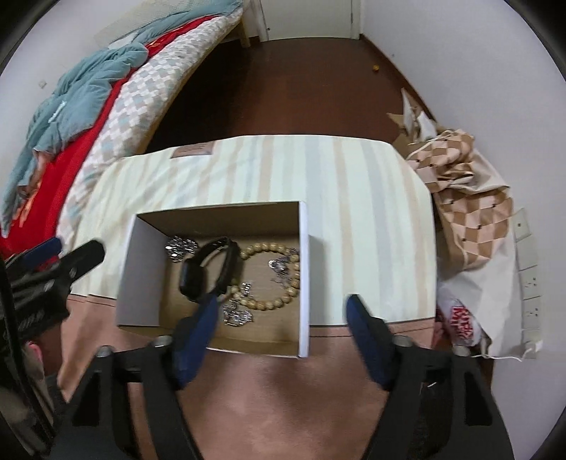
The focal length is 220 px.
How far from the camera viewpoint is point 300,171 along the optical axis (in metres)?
0.26

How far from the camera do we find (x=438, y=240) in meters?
0.52

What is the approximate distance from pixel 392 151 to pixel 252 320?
273mm

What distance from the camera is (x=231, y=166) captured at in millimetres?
279

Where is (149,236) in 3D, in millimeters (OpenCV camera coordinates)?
(-148, -4, 213)

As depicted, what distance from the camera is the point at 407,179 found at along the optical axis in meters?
0.23

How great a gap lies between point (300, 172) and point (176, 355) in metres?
0.24

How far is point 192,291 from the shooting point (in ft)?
0.68

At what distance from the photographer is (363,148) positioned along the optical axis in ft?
0.86

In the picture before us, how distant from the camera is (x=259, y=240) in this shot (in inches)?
9.28

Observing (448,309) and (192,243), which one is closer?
(192,243)

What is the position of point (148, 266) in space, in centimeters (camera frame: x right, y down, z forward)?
(-14.9, 2.9, 21.1)

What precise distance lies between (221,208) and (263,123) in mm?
913

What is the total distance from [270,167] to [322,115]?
836mm

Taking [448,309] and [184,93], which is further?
[184,93]

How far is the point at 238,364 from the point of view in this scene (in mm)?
196

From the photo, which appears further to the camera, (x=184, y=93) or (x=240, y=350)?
(x=184, y=93)
